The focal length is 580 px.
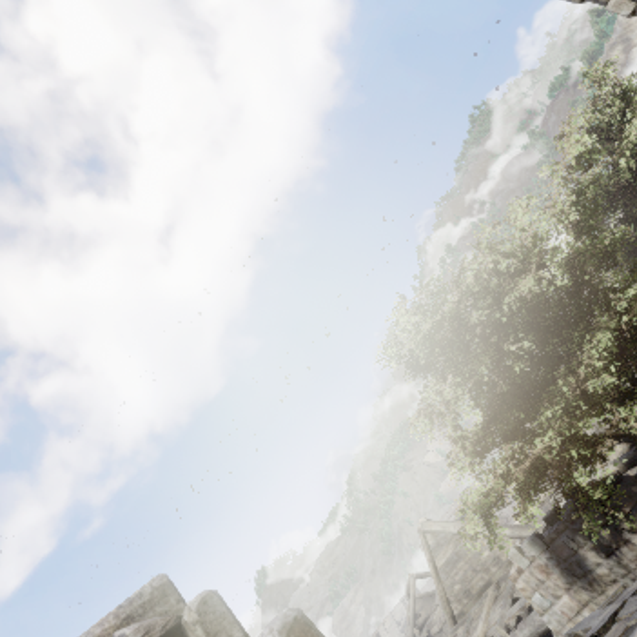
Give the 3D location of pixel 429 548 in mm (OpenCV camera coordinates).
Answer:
(4011, 8905, 23982)

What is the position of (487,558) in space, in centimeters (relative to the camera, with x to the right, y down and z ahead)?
(566, 838, 2206)

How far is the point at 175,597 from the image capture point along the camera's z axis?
149 inches

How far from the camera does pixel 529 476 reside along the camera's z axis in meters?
12.0

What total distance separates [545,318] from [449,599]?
54.5 feet

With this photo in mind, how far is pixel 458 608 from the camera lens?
24.8 meters

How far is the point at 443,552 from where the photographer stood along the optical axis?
23.6 metres

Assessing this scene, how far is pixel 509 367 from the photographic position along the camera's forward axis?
1214cm

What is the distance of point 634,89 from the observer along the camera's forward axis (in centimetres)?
2135

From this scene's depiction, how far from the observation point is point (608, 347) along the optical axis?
11.8 metres

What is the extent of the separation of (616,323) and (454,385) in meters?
2.98

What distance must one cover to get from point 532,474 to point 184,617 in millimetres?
9666

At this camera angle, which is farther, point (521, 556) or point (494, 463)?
point (521, 556)

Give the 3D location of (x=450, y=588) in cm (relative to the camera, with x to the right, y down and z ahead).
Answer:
(490, 1057, 2445)

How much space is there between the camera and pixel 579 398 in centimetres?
1251

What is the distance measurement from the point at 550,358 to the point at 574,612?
227 inches

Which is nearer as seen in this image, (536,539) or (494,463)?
(494,463)

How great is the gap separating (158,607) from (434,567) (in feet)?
74.4

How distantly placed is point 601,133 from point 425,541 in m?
16.1

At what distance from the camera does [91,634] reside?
3503 millimetres
